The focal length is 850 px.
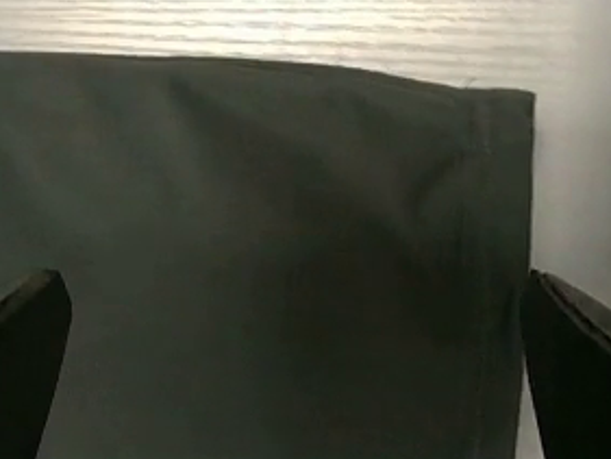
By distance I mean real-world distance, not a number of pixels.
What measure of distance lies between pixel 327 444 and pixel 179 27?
147 mm

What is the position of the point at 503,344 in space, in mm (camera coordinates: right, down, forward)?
(65, 38, 280)

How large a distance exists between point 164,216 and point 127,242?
0.015 meters

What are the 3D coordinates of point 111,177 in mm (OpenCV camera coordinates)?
(-64, -17, 282)

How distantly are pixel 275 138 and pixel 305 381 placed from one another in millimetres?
82

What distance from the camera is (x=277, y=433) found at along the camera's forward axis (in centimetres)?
29.3

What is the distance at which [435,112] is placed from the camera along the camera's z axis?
270 mm

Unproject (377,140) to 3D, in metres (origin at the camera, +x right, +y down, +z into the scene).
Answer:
(0.023, -0.029, 0.273)

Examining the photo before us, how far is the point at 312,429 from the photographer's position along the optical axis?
0.292 meters

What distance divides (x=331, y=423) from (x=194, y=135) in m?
0.107

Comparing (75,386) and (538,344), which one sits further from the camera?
(75,386)

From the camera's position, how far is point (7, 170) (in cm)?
28.3

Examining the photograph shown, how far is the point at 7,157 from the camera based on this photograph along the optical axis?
0.283 meters

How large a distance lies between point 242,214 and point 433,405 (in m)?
0.091

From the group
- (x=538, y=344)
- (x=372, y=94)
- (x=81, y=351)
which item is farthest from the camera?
(x=81, y=351)

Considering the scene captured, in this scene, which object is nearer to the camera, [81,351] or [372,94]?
[372,94]

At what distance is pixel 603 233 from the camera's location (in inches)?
10.80

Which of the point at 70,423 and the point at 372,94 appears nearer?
the point at 372,94

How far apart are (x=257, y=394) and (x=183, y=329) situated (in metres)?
0.033

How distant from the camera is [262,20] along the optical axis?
0.886 feet

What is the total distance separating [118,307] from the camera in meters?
0.289

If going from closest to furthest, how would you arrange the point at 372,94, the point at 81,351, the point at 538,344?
the point at 538,344, the point at 372,94, the point at 81,351

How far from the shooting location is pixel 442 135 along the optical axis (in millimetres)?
271
